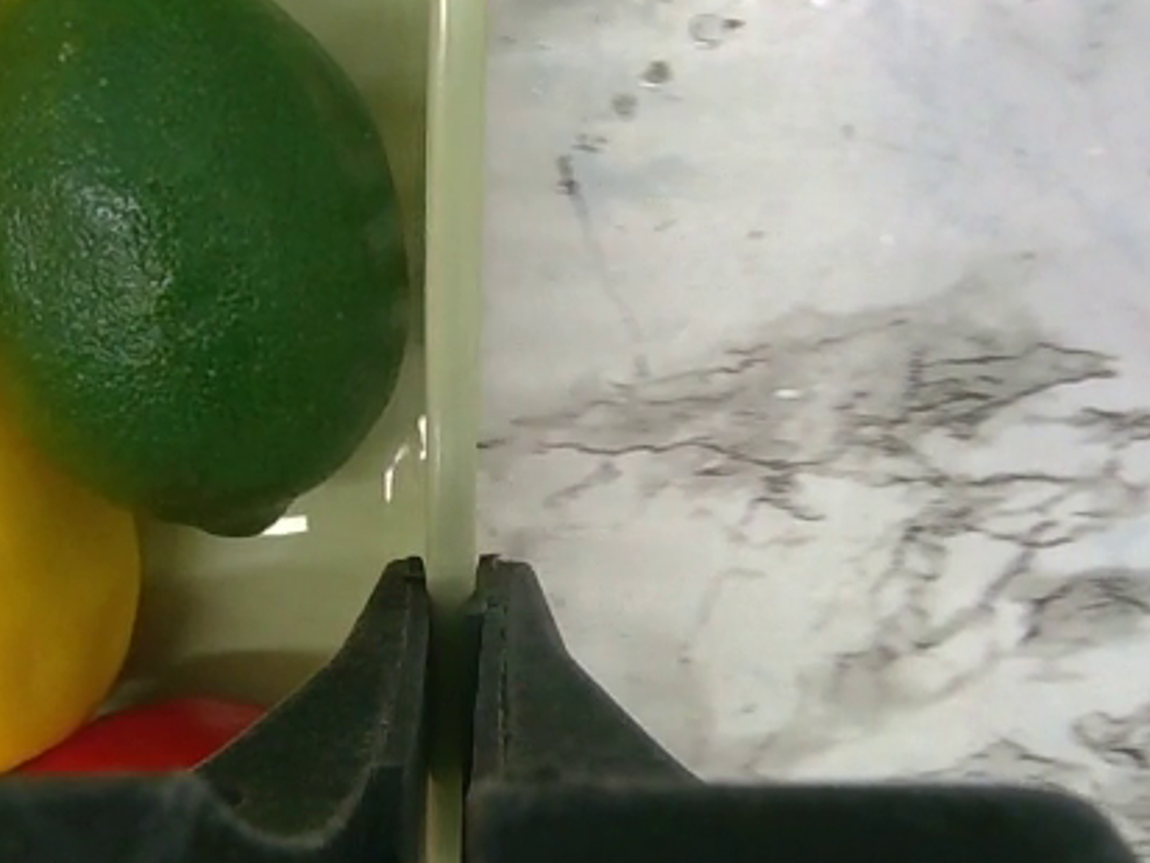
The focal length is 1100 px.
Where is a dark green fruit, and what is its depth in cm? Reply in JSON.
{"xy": [185, 276], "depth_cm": 13.5}
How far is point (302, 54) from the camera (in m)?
0.15
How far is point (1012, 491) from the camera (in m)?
0.22
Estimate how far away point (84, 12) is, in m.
0.14
